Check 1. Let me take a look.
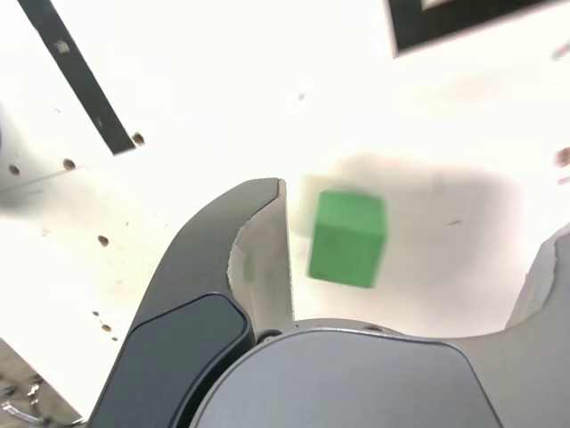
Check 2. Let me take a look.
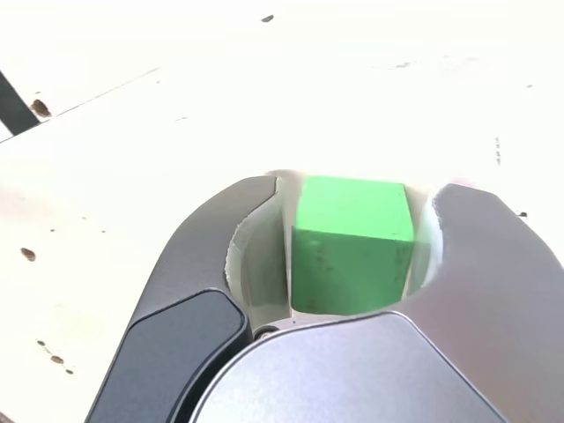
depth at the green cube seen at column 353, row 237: 11 cm
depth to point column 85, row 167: 17 cm
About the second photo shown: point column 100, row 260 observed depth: 20 cm
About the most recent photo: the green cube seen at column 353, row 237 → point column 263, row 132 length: 6 cm
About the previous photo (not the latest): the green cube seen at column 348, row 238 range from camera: 19 cm
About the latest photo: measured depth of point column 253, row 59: 13 cm
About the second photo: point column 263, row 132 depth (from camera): 14 cm
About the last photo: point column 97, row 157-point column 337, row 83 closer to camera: point column 337, row 83
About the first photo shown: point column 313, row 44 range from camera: 18 cm
